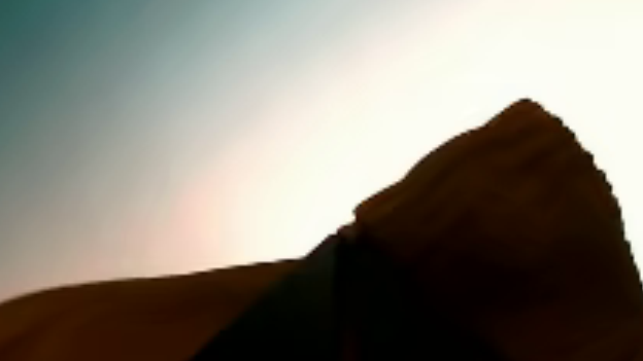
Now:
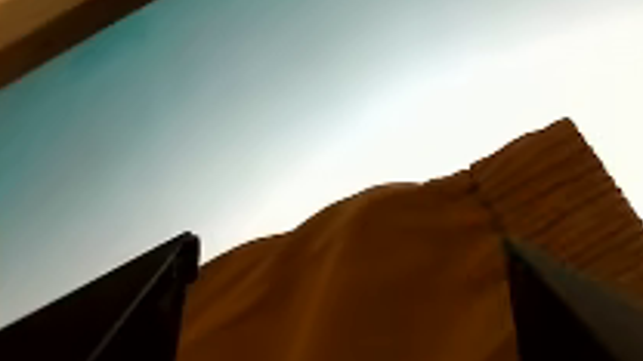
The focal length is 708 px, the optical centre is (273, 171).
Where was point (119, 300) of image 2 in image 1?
on the gripper
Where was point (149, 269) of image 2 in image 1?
on the gripper
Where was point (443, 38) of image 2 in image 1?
out of view
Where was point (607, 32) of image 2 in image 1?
out of view
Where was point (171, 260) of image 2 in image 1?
on the gripper
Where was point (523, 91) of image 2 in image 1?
out of view
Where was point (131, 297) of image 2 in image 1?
on the gripper
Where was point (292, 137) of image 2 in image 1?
[221, 9]
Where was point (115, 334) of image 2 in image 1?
on the gripper
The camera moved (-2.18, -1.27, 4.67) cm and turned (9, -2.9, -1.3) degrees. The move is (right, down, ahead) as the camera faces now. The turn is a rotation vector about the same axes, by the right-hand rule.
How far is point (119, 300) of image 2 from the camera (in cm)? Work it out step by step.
Match in image 1: it moves with the camera, so can't triangulate
Depth by eye ≈ 12.8 cm
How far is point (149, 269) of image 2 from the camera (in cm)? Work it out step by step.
Match in image 1: it moves with the camera, so can't triangulate
Depth by eye ≈ 14.3 cm
